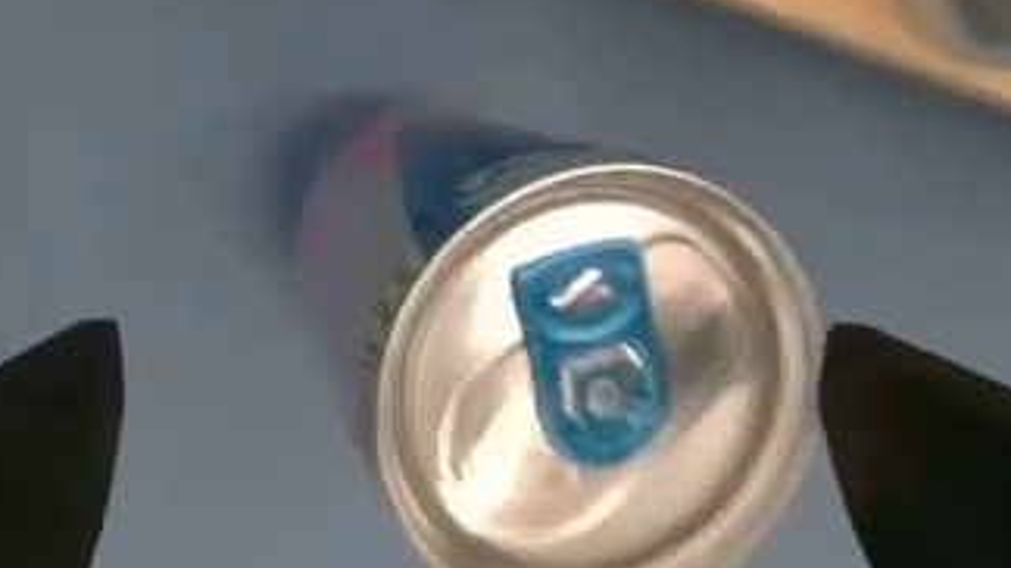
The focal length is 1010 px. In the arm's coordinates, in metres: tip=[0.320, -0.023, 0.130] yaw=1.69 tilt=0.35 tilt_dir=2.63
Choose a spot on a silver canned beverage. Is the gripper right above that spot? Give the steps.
Silver canned beverage: at (569, 304)
Where the gripper would land: (442, 339)
Error right in the image ~ 0.017 m
Error up in the image ~ 0.004 m
Image right, in the arm's axes = (cos(yaw), sin(yaw)) = (cos(1.69), sin(1.69)) = (-0.119, 0.993)
Image up, in the arm's axes = (-sin(yaw), cos(yaw)) = (-0.993, -0.119)
Move = error right * image right + error up * image up = 0.017 * (-0.119, 0.993) + 0.004 * (-0.993, -0.119) = (-0.006, 0.016) m
New position = tip + move = (0.320, -0.023) + (-0.006, 0.016) = (0.314, -0.007) m
Length of the move = sqrt((-0.006)**2 + 0.016**2) = 0.017 m
Lined up (within 0.02 m)? 0.017 < 0.02, so yes
